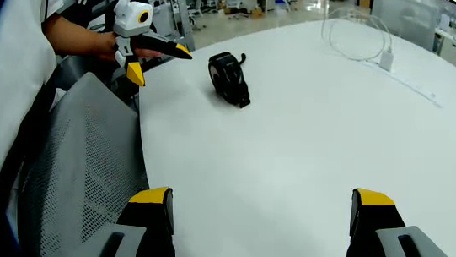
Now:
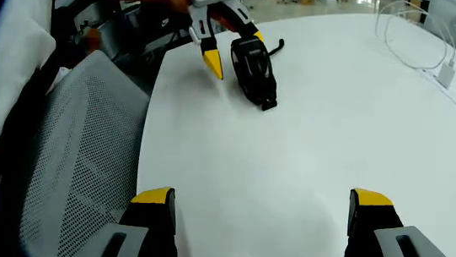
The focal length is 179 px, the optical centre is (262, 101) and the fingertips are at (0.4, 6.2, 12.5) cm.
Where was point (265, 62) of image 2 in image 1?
[239, 71]
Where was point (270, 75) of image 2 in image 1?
[242, 81]
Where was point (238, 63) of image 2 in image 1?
[217, 74]
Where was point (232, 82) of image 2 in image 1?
[210, 91]
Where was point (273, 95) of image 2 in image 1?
[247, 95]
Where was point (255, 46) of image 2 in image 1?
[230, 59]
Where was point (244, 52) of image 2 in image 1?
[222, 65]
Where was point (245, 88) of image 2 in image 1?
[224, 93]
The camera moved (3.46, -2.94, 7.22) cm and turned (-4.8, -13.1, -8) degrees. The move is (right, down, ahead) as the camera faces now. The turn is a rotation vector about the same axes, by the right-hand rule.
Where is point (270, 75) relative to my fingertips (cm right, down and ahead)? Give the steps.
Same point in image 1: (242, 81)
Lens distortion: small
With the camera's turn undone = (242, 81) rotated by (4.8, 13.1, 8) degrees = (287, 66)
Disparity in x = 287 − 270 = 17 px
Pixels from centre = 287 − 262 = 25 px
Depth = (focal length × move right − pixels from centre × move ahead) ÷ disparity = (179 × 3.46 − 25 × 7.22) ÷ 17 = (619.34 − 180.5) ÷ 17 = 438.84 ÷ 17 = 25.8 cm
Right of the camera ≈ 1.0 cm
Down from the camera ≈ -3.8 cm
From the fingertips = (right, down, depth) − fingertips = (1.0, -3.8, 25.8) − (0.4, 6.2, 12.5) = (0.6, -10.0, 13.3) cm
Would the fingertips close on that exact spot? no
